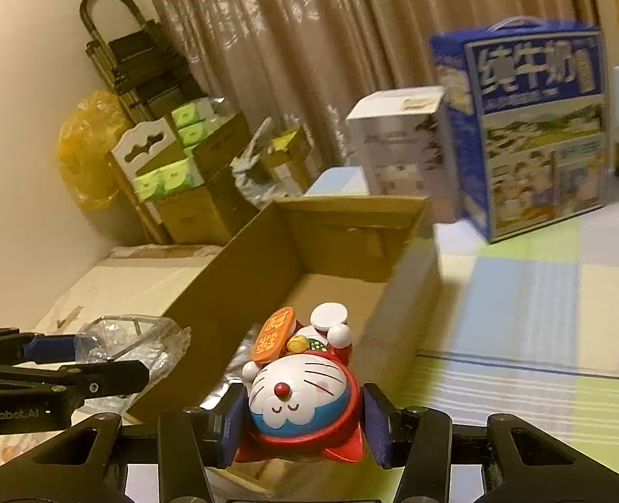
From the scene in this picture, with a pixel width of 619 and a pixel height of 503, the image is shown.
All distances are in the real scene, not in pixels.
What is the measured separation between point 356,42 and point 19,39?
145.6 centimetres

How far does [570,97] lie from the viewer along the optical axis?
1.304ft

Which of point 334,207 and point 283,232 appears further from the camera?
point 283,232

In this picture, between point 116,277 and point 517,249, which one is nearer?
point 517,249

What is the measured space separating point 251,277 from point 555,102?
1.483 ft

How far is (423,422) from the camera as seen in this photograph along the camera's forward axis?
0.275ft

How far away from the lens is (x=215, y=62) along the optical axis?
1815mm

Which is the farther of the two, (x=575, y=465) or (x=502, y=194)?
(x=502, y=194)

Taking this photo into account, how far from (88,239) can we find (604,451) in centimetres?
187.1

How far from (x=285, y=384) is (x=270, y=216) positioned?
411 millimetres

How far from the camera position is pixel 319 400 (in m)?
0.115

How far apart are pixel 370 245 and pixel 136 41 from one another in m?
1.867

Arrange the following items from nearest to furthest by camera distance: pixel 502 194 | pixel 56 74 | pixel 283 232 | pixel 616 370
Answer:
pixel 616 370, pixel 502 194, pixel 283 232, pixel 56 74

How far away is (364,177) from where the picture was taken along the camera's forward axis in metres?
0.603

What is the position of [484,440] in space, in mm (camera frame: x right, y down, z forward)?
(41, 43, 78)

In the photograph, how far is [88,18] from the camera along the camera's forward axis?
4.741ft

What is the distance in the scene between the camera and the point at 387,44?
136.8cm

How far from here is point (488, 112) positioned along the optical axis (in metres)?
0.409

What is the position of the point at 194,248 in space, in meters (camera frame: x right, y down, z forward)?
(-0.414, -0.016, 1.391)

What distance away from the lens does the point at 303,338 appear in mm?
145

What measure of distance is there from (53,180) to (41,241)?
0.267 m

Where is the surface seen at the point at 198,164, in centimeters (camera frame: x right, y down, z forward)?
(-35.1, -28.2, 121.1)

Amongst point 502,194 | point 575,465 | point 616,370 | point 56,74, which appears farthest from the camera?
point 56,74
